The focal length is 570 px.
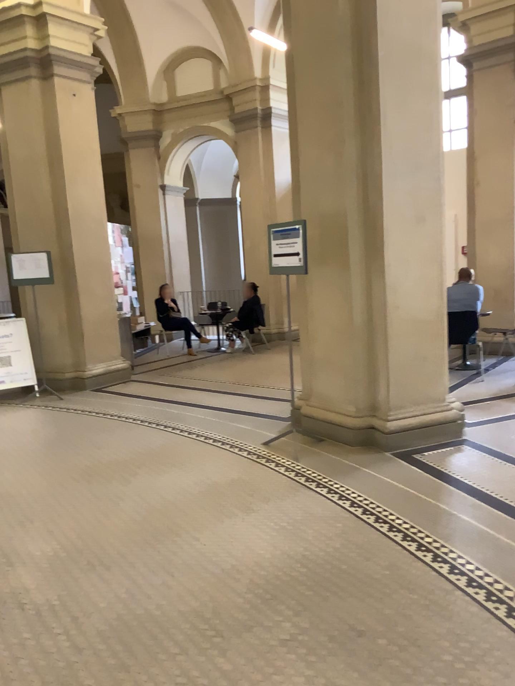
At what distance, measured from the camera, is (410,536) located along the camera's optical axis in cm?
306

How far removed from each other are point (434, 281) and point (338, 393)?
1.19 m

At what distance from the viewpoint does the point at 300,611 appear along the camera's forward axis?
97.4 inches

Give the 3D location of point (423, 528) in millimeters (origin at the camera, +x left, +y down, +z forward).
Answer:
(-910, 1030, 3135)

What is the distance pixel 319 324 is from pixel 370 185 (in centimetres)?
115

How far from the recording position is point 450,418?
181 inches

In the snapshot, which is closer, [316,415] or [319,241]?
[319,241]

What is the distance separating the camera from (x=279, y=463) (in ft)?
14.0

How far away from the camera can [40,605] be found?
265 centimetres

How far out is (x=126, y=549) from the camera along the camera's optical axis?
312 cm

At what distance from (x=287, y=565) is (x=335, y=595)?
343mm

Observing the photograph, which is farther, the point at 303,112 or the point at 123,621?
the point at 303,112

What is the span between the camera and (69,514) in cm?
362

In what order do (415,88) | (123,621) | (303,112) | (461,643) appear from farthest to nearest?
(303,112), (415,88), (123,621), (461,643)

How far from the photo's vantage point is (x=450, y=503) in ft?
11.2

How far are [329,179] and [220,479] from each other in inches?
95.7

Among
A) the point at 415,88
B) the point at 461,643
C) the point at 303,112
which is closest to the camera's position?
the point at 461,643

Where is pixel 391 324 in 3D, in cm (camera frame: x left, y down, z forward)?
(-103, -13, 440)

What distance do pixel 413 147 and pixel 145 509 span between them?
3231mm

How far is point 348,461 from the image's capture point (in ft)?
14.0

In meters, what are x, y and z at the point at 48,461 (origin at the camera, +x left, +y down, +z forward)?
(1.71, 0.97, 4.62)

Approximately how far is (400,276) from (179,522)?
243 centimetres

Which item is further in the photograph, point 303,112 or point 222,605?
point 303,112
